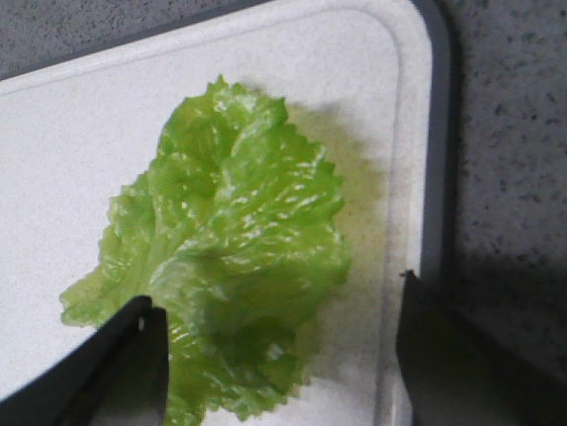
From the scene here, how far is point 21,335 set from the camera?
233mm

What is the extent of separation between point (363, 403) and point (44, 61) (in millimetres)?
247

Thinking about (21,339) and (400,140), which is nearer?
(400,140)

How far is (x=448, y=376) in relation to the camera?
8.9cm

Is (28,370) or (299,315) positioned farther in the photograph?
(28,370)

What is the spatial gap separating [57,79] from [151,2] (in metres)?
0.068

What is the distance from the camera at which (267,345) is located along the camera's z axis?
0.146 meters

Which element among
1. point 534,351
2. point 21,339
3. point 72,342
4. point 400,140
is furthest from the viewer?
point 21,339

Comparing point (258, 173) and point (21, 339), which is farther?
point (21, 339)

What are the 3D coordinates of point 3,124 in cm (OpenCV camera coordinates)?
(-16.2, -5.1, 28.4)

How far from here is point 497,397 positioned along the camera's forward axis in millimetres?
72

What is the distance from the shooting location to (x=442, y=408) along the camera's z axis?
0.093 meters

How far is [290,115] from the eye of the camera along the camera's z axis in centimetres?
17.0

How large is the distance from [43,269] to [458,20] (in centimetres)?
20.4

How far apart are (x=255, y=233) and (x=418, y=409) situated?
6.7cm

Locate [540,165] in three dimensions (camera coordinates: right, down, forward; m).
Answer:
(0.066, -0.012, 0.131)

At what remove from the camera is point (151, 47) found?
0.729 feet

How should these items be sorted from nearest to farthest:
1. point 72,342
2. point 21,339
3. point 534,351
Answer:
point 534,351, point 72,342, point 21,339

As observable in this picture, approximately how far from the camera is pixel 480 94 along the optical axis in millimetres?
143

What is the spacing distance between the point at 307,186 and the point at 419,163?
0.107 ft

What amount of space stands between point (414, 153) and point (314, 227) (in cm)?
3.6

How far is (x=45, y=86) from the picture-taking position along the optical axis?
267 millimetres

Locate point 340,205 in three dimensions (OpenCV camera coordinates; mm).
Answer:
(17, -2, 149)
